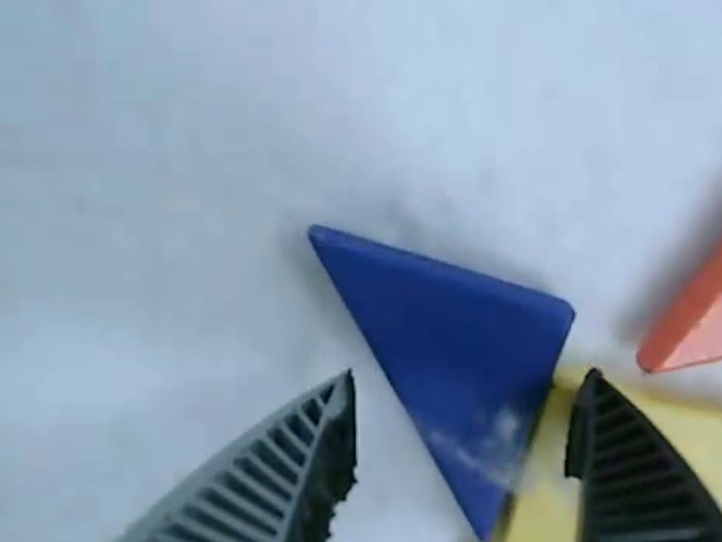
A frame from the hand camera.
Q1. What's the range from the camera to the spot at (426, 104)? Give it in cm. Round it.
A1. 11 centimetres

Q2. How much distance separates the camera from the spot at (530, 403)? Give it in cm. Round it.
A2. 12 centimetres

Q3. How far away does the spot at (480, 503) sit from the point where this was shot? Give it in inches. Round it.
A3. 5 inches

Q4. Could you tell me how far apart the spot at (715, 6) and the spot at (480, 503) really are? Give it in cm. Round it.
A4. 9 centimetres

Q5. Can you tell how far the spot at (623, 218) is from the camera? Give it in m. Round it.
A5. 0.12 metres

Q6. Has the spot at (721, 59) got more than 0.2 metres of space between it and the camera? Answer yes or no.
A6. no

